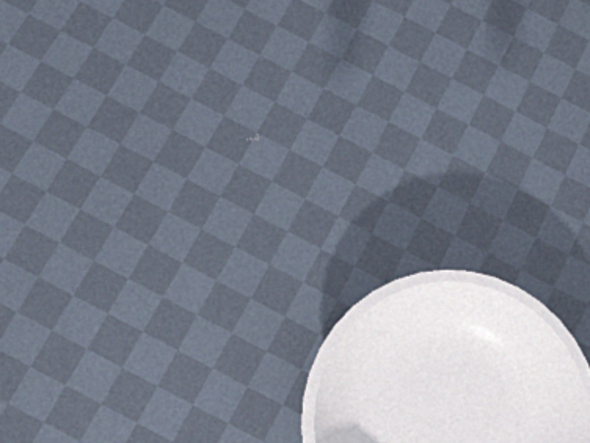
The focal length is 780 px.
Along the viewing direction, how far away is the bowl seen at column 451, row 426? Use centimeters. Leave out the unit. 21
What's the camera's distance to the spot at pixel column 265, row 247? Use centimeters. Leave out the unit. 22
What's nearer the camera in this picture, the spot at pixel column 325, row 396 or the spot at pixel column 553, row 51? spot at pixel column 325, row 396
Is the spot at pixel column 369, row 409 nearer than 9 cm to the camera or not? No
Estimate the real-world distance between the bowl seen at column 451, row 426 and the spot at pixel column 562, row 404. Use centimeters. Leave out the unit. 3
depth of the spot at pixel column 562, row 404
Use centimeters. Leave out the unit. 20
